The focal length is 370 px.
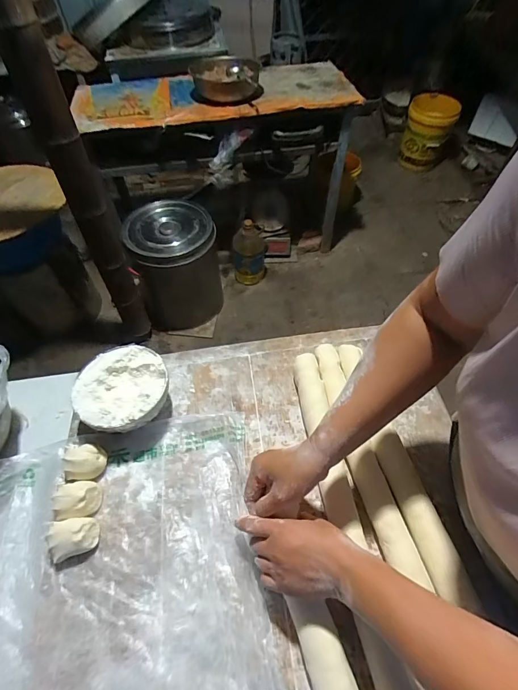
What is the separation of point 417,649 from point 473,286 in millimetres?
298

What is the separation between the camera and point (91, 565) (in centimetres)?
47.7

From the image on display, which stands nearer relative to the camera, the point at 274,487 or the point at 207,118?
the point at 274,487

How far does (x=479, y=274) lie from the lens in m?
0.29

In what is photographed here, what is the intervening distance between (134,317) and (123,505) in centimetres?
133.6

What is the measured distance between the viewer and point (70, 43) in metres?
1.81

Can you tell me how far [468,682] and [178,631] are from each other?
1.035 ft

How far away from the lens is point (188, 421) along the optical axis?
23.25 inches

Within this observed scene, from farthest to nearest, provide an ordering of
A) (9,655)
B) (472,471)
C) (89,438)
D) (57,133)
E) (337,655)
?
(57,133), (89,438), (9,655), (337,655), (472,471)

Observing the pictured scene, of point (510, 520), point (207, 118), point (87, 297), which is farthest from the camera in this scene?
point (87, 297)

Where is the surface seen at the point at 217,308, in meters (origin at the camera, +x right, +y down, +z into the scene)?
(-0.221, -0.191, 1.930)

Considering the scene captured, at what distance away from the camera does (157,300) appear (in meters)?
1.75

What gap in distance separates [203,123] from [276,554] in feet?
4.74

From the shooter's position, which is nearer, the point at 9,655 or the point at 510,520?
the point at 510,520

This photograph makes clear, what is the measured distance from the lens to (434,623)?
300 millimetres

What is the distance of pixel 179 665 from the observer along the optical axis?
0.42m

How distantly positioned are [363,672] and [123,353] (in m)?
0.53

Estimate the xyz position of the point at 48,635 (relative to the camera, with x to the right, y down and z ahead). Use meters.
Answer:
(-0.251, 0.347, 0.435)

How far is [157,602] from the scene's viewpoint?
45.3 cm

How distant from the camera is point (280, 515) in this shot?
1.401 feet

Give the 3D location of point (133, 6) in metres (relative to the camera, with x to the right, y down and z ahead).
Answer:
(-0.551, -1.491, 1.608)

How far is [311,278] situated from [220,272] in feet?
1.63
